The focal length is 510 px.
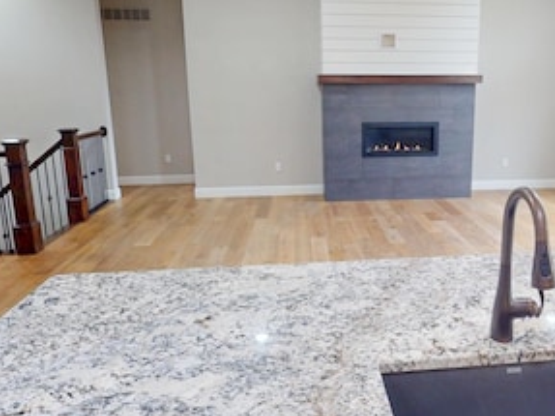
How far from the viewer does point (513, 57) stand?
5795 mm

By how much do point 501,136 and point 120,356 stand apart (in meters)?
5.94

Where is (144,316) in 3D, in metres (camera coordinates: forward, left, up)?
(1.29, 0.30, -0.25)

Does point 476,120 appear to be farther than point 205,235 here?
Yes

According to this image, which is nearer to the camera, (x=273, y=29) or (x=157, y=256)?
(x=157, y=256)

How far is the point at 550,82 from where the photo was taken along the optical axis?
19.1 feet

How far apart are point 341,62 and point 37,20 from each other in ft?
10.6

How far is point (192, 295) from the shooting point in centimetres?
140

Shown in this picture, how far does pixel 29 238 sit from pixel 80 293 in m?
3.43

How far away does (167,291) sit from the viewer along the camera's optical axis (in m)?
1.44

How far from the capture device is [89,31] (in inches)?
235

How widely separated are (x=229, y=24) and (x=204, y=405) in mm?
5528

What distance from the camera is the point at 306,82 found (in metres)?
6.00

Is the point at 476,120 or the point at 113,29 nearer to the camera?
the point at 476,120

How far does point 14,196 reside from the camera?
4545 mm

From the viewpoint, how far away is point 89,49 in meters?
5.99

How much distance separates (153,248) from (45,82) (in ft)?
8.93

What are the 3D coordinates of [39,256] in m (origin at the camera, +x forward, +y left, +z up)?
(4.55, 1.84, -0.38)

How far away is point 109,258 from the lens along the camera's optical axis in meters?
4.37

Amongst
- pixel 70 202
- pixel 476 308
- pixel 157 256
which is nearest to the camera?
pixel 476 308

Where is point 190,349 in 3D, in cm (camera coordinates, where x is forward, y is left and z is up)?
(111, 17, -29)

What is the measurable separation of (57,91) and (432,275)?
565 cm

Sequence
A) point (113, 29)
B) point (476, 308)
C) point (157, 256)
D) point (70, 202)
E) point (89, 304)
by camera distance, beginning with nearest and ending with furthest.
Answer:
1. point (476, 308)
2. point (89, 304)
3. point (157, 256)
4. point (70, 202)
5. point (113, 29)
